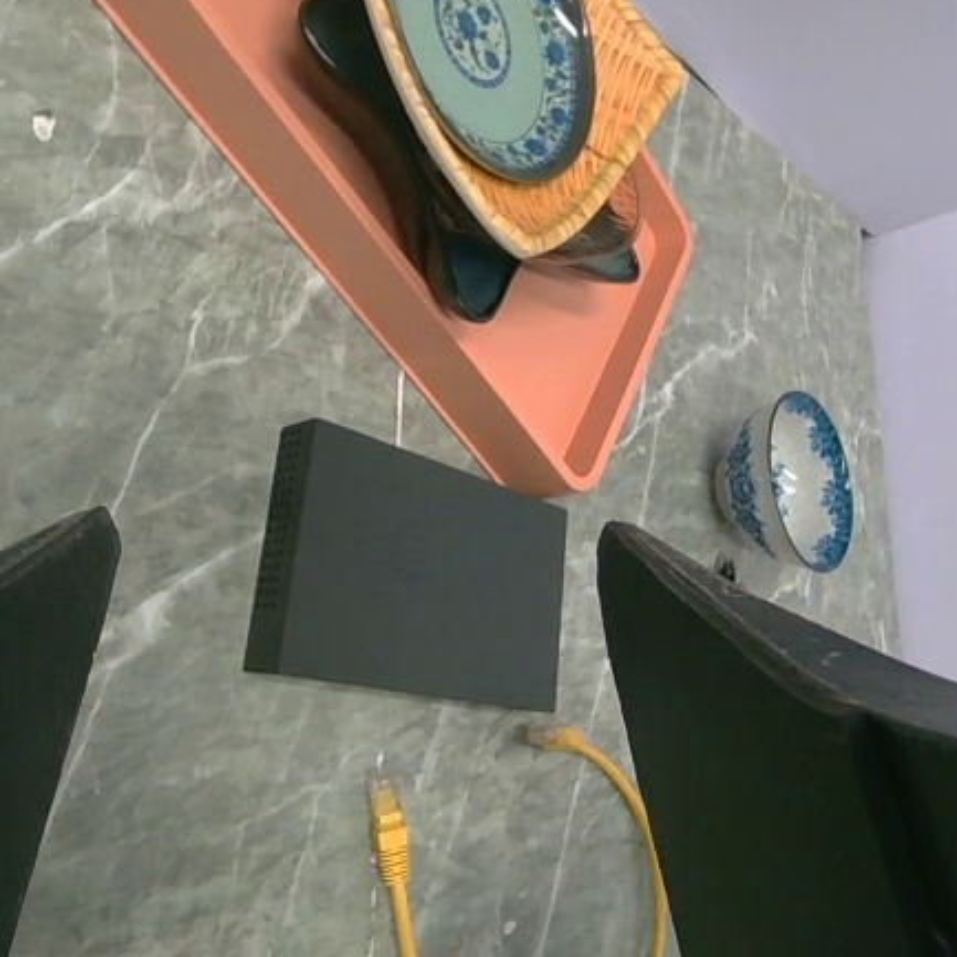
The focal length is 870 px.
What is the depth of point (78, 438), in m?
0.305
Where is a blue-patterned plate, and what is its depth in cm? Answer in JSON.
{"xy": [478, 29], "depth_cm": 39.4}
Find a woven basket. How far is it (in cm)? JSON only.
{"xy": [622, 118], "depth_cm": 44.1}
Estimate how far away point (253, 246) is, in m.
0.368
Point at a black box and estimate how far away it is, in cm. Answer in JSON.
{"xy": [412, 582], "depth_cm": 36.3}
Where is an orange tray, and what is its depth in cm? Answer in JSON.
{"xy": [235, 96], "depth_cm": 34.3}
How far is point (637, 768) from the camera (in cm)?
12.4
